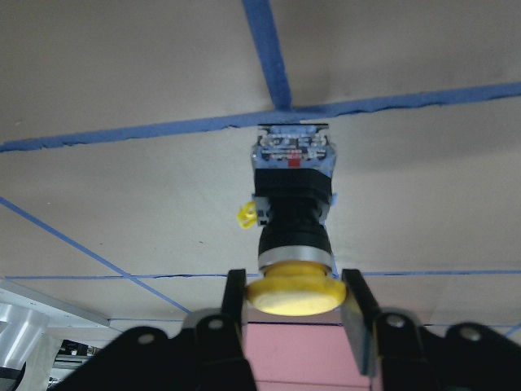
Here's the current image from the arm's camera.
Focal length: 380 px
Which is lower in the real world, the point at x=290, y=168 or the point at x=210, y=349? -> The point at x=290, y=168.
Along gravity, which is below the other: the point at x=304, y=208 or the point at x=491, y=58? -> The point at x=491, y=58.
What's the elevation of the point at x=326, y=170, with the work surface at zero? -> 2.5cm.
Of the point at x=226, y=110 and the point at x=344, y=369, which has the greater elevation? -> The point at x=344, y=369.
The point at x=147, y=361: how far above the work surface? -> 11.7cm.
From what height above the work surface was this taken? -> 12.9cm.
